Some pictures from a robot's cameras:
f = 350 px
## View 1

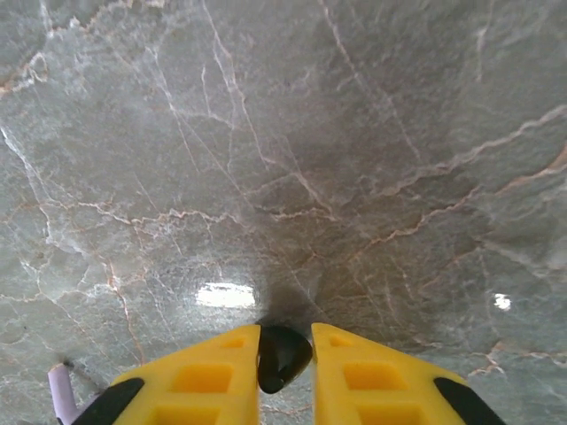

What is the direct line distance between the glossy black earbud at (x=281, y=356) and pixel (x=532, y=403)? Approx. 6.5 cm.
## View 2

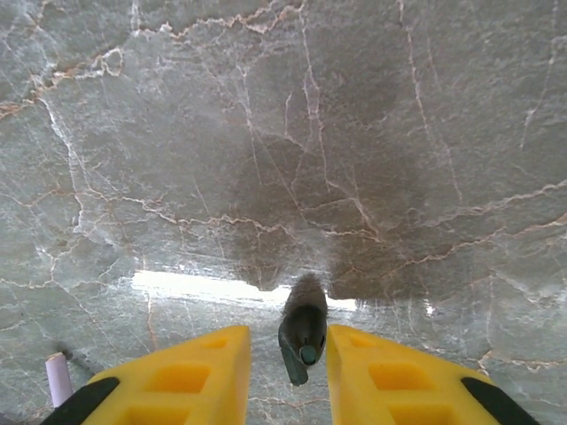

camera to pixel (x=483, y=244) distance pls Approx. 9.1 cm.
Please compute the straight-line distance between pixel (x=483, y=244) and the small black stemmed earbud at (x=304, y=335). Approx. 5.4 cm.
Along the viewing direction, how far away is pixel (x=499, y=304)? Approx. 9.8 cm.
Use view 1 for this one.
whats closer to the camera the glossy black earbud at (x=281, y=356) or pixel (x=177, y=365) Pixel (x=177, y=365).
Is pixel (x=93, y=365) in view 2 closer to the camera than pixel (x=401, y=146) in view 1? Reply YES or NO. NO.
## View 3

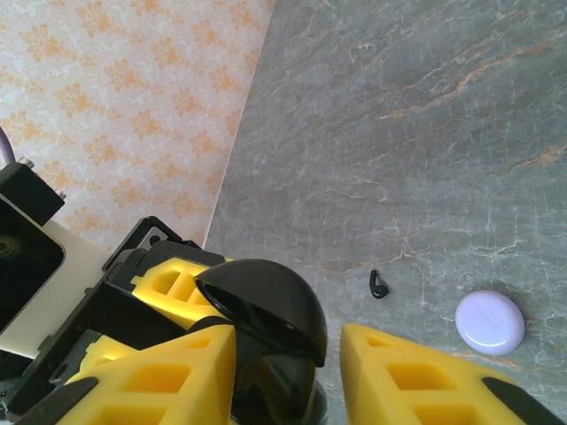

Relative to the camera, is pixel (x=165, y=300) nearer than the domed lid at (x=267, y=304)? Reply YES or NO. NO.
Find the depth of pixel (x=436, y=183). Approx. 34.6 cm.
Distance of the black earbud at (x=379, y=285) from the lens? Approx. 37.1 cm.
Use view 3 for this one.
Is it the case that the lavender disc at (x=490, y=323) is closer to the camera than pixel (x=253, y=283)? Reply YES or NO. NO.
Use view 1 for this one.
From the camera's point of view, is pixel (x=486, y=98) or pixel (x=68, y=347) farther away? Pixel (x=68, y=347).
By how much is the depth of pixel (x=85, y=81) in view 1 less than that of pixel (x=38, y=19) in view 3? 46.8 cm.
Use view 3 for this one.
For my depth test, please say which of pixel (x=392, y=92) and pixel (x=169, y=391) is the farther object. Pixel (x=392, y=92).
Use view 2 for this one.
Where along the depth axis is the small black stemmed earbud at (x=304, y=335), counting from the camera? Approx. 9.4 cm.
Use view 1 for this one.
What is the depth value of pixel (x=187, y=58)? Approx. 7.6 cm.
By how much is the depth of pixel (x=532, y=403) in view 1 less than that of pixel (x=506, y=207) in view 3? 20.5 cm.
